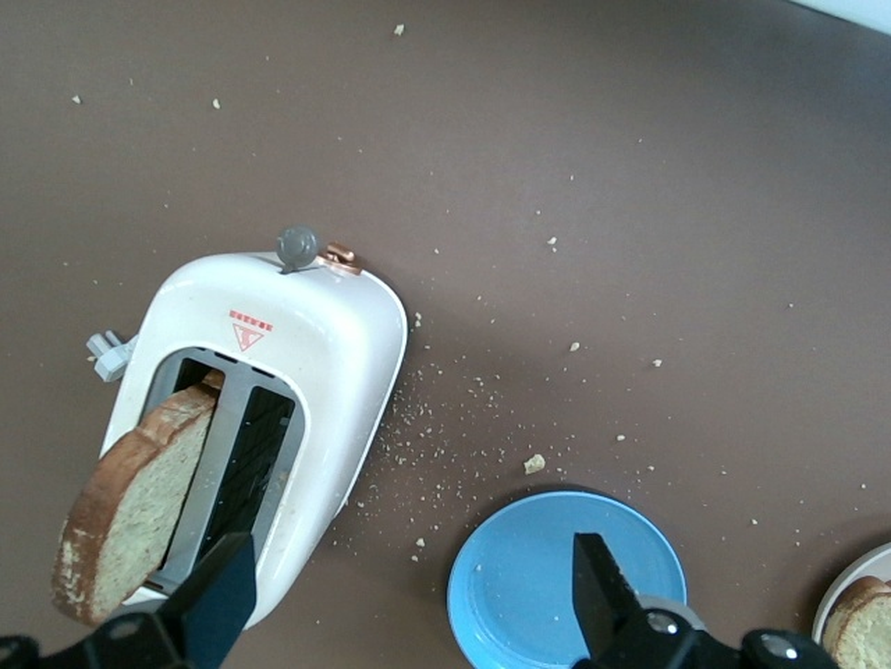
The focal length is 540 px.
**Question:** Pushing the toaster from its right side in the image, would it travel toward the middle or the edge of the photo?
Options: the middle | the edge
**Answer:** the edge

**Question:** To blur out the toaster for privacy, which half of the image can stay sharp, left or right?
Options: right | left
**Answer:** right

